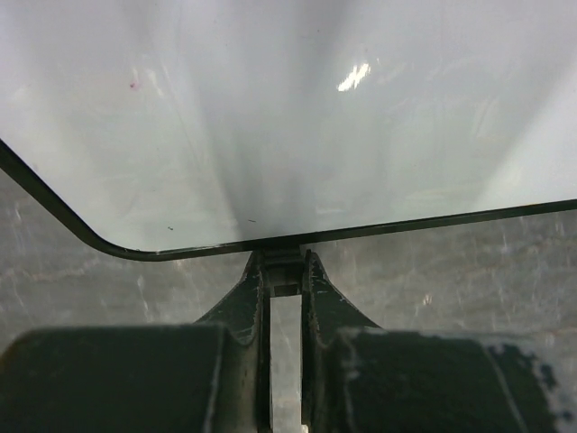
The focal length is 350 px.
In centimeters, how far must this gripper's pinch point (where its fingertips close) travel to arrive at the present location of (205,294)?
4.1

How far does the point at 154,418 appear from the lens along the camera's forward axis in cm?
2.9

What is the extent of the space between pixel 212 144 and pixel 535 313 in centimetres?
17.1

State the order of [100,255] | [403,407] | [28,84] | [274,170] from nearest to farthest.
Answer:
[403,407], [28,84], [274,170], [100,255]

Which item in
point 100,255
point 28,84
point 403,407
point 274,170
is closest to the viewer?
point 403,407

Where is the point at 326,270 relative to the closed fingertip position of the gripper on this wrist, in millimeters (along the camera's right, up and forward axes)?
(17, -4, 7)

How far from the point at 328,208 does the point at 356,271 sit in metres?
0.053

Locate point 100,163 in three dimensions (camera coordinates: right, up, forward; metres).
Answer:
(-0.051, 0.014, 0.093)

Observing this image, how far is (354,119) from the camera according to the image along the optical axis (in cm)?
8.9

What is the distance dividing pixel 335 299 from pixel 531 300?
117 millimetres

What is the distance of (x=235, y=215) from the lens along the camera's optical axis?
4.45 inches

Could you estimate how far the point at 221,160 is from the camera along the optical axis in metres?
0.096

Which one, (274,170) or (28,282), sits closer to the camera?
(274,170)

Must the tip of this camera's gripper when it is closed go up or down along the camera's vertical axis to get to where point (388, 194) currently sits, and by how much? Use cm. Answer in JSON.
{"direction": "up", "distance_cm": 2.7}

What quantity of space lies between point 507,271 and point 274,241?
111 mm

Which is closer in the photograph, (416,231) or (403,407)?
(403,407)

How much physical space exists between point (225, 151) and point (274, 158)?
0.013 meters

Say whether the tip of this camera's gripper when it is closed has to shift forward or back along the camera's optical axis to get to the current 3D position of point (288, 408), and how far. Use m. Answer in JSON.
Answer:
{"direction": "forward", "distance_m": 0.030}

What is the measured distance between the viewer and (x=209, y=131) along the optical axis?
88 millimetres

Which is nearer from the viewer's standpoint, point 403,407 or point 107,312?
point 403,407

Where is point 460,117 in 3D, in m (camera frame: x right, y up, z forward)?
(0.043, 0.026, 0.092)

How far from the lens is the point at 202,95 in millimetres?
81

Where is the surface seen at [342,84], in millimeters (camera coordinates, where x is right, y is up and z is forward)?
(11, 31, 82)

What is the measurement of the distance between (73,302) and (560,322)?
229 mm

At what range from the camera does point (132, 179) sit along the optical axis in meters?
0.098

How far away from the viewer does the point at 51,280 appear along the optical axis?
0.494 feet

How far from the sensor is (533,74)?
84mm
